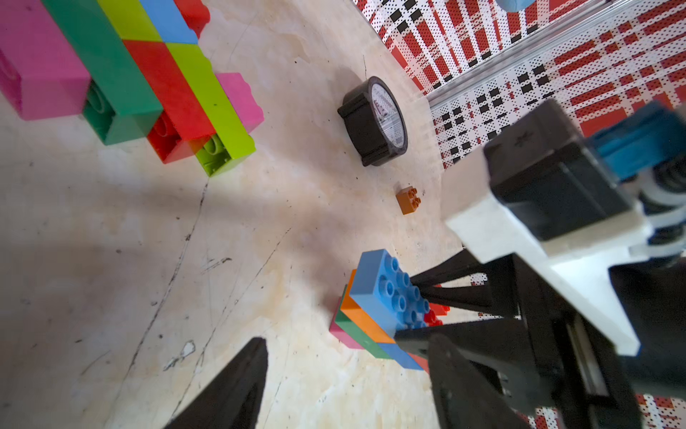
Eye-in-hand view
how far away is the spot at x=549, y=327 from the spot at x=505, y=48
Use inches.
They're about 30.3 in apart.
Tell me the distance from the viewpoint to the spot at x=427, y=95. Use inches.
Depth: 29.9 in.
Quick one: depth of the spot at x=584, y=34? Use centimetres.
Looks like 57.2 cm.
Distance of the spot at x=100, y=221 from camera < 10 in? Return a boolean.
True
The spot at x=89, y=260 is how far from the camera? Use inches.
The spot at x=89, y=260 sits about 4.3 in away.
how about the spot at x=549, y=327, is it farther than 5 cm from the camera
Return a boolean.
True
